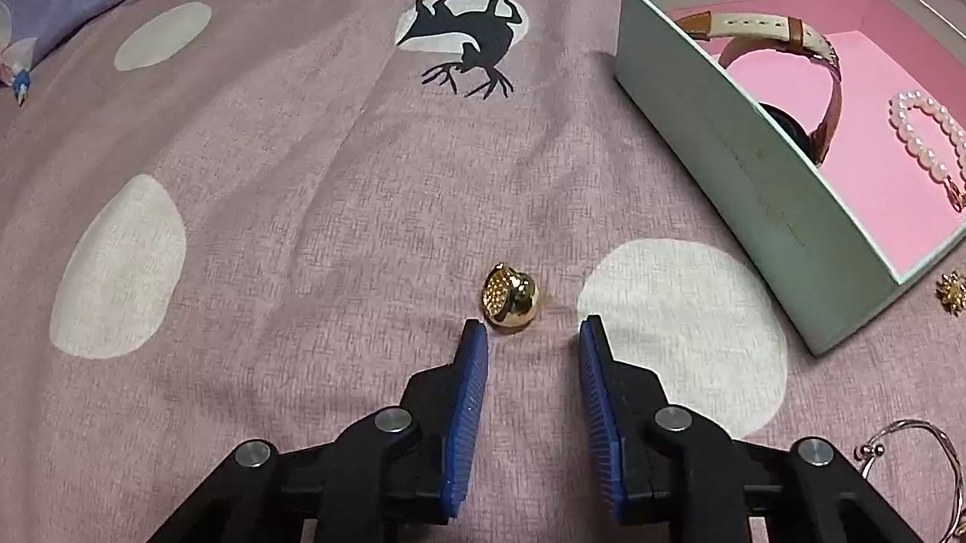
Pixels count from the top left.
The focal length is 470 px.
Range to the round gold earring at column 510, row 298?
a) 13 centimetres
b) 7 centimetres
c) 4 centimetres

a

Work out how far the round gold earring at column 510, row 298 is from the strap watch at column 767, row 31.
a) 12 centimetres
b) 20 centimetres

a

